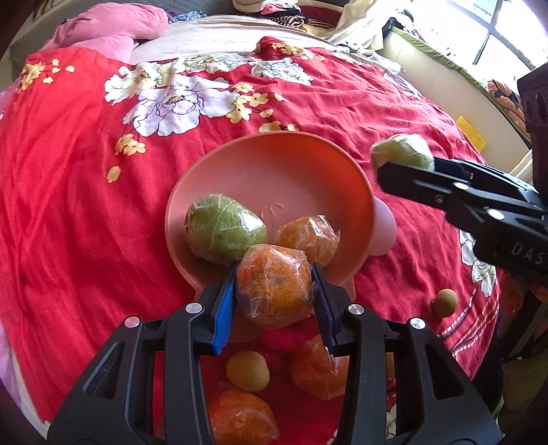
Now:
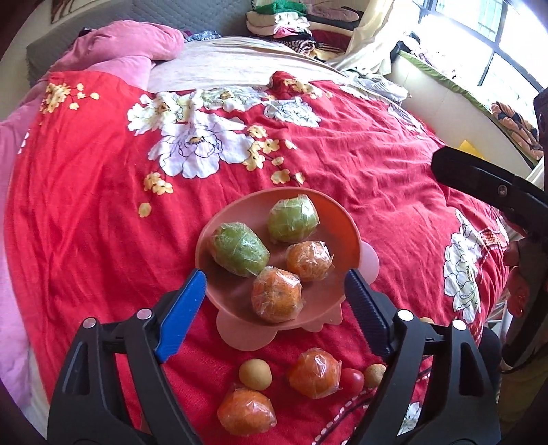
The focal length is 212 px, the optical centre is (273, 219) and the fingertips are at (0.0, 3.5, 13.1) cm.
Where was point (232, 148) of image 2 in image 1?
[214, 104]
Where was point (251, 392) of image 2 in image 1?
[243, 395]
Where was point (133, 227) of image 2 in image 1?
[99, 193]
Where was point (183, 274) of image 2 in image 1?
[150, 242]
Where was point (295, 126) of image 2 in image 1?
[285, 82]
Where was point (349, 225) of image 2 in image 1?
[358, 176]
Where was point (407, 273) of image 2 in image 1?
[423, 236]
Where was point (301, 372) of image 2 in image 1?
[308, 366]
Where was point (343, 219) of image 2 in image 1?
[351, 169]
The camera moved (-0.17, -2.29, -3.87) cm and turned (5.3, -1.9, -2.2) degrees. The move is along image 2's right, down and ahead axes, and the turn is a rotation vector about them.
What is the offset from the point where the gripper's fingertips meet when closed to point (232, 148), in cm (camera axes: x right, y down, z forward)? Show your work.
In image 1: (214, 104)
Lens distortion: too large to triangulate
Depth by eye ≈ 26.8 cm
Right of the camera ≈ -5.6 cm
Down from the camera ≈ -9.4 cm
From the fingertips = (right, down, depth) - fingertips = (-5.6, -9.4, 26.8) - (0.0, 3.5, 13.1) = (-5.6, -12.9, 13.7) cm
Would the fingertips close on that exact spot? no
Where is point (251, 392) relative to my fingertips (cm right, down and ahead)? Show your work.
In image 1: (243, 395)
Lens distortion: too large to triangulate
Depth by eye ≈ 11.5 cm
Right of the camera ≈ -1.7 cm
Down from the camera ≈ 12.6 cm
From the fingertips = (right, down, depth) - fingertips = (-1.7, 12.6, 11.5) - (0.0, 3.5, 13.1) = (-1.7, 9.1, -1.6) cm
Would the fingertips close on that exact spot? no
